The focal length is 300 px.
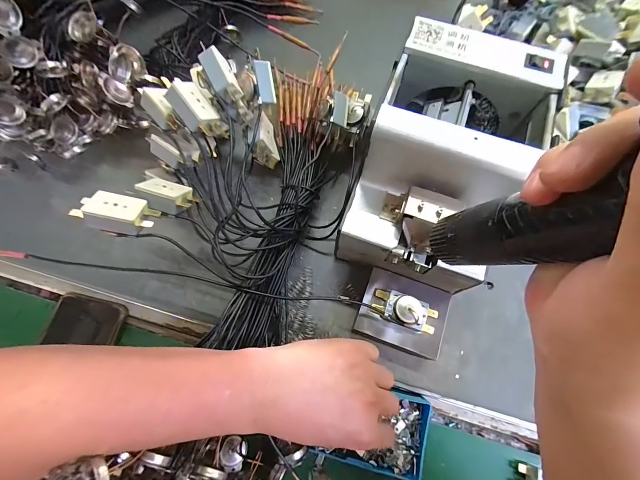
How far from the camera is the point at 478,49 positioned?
0.784 ft

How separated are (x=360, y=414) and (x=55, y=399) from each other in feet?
0.618

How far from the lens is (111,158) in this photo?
37.7 centimetres

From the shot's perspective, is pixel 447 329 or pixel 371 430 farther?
pixel 447 329

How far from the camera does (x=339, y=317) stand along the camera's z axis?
31.6 cm

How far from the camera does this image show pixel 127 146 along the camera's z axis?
37.4cm

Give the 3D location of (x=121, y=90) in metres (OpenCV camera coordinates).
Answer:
(-0.212, -0.160, 0.326)

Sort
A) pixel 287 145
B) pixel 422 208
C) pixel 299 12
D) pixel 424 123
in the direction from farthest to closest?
pixel 299 12 → pixel 287 145 → pixel 422 208 → pixel 424 123

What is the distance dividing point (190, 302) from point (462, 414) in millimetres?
305

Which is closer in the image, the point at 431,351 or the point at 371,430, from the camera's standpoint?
the point at 371,430

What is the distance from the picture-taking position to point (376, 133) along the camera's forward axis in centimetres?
22.2

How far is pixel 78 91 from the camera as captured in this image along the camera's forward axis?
1.106 feet

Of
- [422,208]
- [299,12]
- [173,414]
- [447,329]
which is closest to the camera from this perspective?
[173,414]

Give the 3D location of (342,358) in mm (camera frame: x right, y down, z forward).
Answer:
(18, 96, 245)

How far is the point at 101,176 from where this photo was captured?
1.253 feet

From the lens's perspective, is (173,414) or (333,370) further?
(333,370)

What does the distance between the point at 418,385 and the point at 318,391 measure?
12.3cm

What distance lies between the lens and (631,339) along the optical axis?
8.7cm

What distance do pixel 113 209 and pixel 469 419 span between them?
0.384 metres

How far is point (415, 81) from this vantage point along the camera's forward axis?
266mm

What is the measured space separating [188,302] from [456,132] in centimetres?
29.7

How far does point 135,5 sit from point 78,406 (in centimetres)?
40.5

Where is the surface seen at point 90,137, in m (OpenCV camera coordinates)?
(-0.266, -0.119, 0.353)
